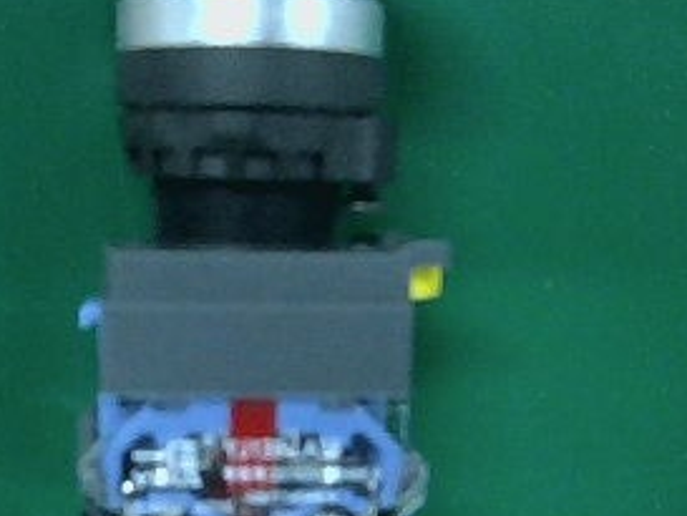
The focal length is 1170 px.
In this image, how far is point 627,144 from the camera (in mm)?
153

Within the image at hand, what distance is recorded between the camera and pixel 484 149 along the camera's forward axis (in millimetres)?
150

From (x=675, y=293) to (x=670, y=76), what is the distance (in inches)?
1.05

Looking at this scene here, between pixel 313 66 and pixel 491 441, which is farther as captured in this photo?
pixel 491 441

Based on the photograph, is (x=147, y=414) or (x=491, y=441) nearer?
(x=147, y=414)

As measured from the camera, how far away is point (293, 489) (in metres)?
0.129

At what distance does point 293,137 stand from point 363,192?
0.011m

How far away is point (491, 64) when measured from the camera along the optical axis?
150mm

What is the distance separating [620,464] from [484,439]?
1.8 cm

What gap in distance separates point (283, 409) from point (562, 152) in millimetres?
50

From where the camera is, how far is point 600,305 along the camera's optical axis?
6.02 inches

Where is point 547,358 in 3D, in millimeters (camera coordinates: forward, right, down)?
(152, 26, 13)

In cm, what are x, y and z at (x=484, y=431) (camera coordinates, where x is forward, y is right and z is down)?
(15.1, 1.8, 2.2)

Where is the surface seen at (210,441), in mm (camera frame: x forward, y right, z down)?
(128, -15, 20)

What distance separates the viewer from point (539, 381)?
152 mm

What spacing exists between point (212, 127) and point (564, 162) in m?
0.048

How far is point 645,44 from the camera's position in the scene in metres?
0.152

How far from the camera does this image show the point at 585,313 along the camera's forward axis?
0.501 feet

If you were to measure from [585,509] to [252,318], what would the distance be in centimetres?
5.5

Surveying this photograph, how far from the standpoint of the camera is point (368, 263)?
0.128 meters
